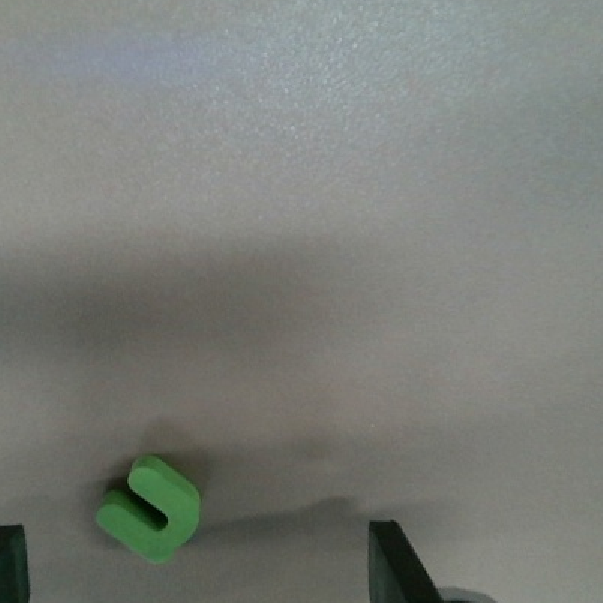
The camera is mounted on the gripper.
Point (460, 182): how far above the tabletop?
0.0 centimeters
